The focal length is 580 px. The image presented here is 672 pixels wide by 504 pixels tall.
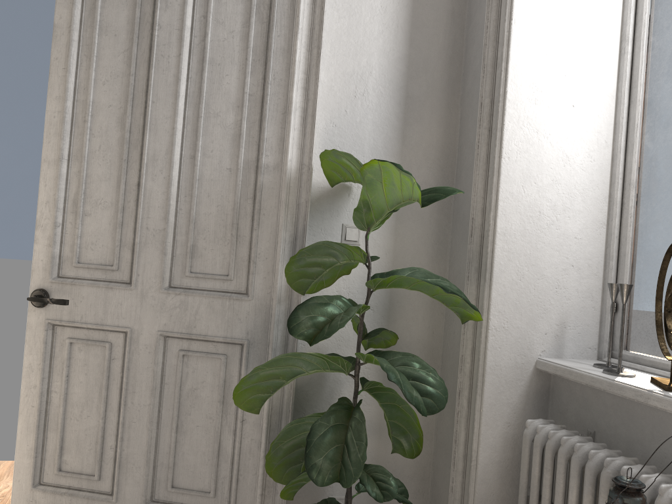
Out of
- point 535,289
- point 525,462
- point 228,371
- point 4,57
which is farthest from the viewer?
point 4,57

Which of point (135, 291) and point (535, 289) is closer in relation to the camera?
point (535, 289)

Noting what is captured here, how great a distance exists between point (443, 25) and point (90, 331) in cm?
192

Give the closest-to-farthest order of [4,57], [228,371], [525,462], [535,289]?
1. [525,462]
2. [535,289]
3. [228,371]
4. [4,57]

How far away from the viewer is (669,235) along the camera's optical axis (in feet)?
6.42

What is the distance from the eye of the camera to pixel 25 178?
3885 centimetres

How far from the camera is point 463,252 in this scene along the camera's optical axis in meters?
2.29

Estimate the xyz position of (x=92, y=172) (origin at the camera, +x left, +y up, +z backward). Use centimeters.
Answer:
(100, 35, -240)

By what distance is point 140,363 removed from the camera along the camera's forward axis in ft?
7.63

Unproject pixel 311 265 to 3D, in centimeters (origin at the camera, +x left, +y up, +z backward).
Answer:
(9, -3, -211)

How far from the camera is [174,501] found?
231cm

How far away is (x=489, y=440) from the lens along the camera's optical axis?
81.2 inches

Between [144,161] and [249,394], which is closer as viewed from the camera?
[249,394]

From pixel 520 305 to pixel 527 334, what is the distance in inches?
4.3

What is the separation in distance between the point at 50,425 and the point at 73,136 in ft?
3.93

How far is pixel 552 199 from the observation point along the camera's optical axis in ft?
6.97

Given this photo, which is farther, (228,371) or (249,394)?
(228,371)

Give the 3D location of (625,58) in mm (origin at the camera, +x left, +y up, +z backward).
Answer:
(-1076, 740, -2166)

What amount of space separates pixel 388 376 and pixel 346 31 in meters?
1.39

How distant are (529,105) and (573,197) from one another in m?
0.38

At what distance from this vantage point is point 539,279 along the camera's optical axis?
2110mm

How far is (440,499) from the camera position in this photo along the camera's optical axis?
2.31 metres

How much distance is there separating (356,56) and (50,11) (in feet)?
133
